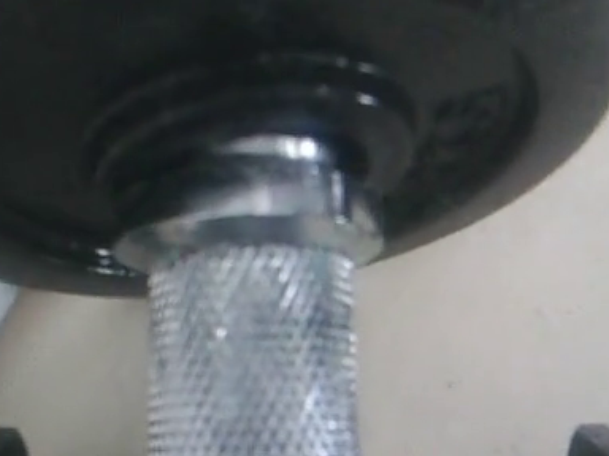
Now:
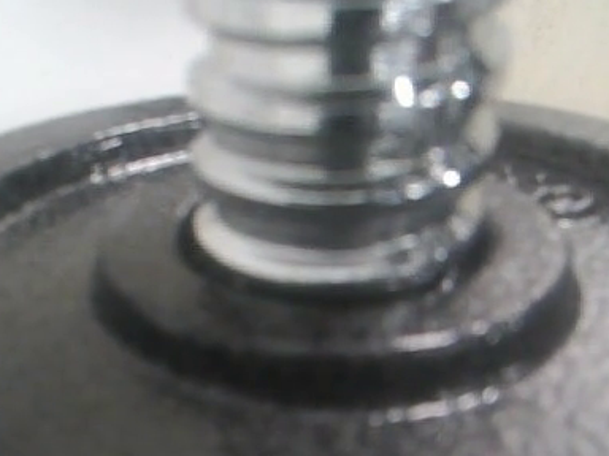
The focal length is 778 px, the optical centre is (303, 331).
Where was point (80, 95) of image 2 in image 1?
out of view
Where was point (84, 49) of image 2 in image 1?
out of view
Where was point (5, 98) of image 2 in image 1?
out of view
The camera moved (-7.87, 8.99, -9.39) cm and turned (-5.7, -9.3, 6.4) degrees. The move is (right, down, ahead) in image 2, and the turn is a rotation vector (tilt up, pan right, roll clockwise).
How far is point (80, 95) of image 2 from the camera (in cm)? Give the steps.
Same point in image 1: out of view, so can't triangulate
Depth ≈ 24.4 cm
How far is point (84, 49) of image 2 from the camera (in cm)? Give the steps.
Same point in image 1: out of view, so can't triangulate
Depth ≈ 24.5 cm
